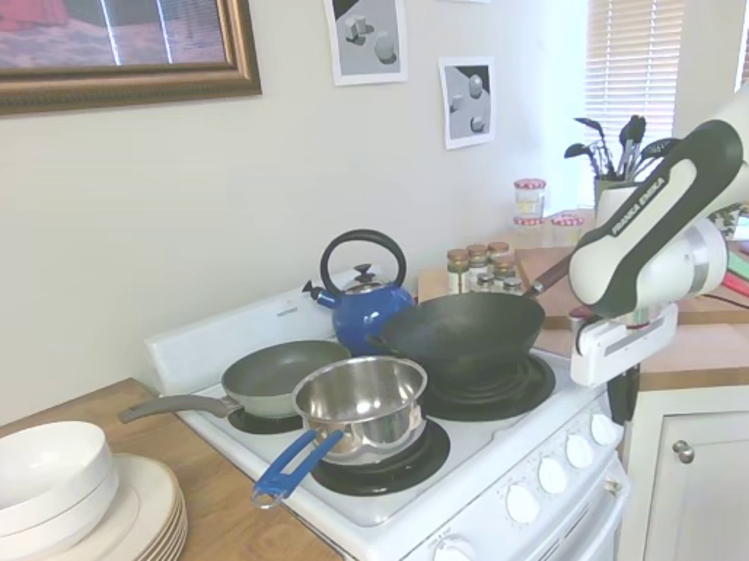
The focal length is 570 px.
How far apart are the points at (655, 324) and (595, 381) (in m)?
0.139
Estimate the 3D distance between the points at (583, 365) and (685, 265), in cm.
18.6
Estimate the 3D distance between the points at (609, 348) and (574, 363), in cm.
5.0
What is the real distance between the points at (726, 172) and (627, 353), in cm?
34.8
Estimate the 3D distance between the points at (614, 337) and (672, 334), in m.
0.144
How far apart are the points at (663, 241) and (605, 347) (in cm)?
23.5
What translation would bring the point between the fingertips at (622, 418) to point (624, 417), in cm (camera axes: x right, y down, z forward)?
-0.4, -0.5, -1.7
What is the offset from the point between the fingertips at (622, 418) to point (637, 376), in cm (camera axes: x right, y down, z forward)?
1.1, -6.5, -2.6
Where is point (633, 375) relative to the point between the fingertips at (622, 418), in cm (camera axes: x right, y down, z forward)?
0.2, -6.8, -3.4
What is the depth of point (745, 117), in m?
0.465
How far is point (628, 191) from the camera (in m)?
0.690
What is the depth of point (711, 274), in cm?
62.9
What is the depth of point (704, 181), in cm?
48.6
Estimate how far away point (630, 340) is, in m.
0.776
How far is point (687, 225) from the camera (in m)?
0.525
